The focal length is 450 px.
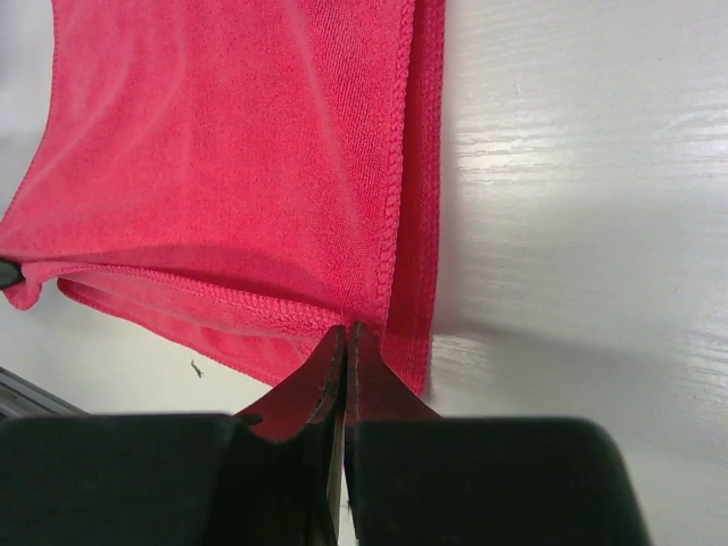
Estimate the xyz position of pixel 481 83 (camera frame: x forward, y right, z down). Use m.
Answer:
(0.158, 0.041, -0.068)

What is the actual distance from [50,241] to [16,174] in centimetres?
14.9

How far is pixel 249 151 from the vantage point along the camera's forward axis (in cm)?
20.5

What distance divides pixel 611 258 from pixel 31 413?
0.487 meters

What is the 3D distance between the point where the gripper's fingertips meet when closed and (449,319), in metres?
0.047

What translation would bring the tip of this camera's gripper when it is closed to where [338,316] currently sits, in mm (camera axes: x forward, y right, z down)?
(20, -5, -4)

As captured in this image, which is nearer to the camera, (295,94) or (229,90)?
(295,94)

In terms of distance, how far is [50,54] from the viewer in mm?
326

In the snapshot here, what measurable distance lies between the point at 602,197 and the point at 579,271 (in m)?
0.025

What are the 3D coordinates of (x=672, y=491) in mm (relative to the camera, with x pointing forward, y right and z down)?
(142, 98, 69)

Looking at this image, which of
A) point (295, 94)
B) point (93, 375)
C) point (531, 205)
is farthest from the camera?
point (93, 375)

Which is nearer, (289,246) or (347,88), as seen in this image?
(347,88)

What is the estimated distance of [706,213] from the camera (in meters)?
0.128

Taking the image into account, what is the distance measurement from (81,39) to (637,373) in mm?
356

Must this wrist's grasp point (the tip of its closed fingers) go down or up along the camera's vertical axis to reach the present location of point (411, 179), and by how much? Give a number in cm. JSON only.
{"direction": "up", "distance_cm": 5.5}

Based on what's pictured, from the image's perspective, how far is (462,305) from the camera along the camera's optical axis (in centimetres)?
17.3

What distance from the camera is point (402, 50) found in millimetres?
159

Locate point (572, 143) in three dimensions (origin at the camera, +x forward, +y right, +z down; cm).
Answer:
(14.5, 6.7, -4.3)

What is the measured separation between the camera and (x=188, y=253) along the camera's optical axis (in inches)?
8.97

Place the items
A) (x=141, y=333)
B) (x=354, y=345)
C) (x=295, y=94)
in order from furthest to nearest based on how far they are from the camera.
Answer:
(x=141, y=333) > (x=295, y=94) > (x=354, y=345)

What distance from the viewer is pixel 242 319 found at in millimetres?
201

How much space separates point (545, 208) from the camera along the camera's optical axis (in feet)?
0.499

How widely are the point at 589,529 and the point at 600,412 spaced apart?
141 mm

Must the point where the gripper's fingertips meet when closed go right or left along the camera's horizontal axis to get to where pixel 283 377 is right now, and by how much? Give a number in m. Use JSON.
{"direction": "left", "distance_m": 0.034}

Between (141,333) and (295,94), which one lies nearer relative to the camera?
(295,94)

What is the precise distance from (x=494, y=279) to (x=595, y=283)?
0.111 feet

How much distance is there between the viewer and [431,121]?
0.540ft
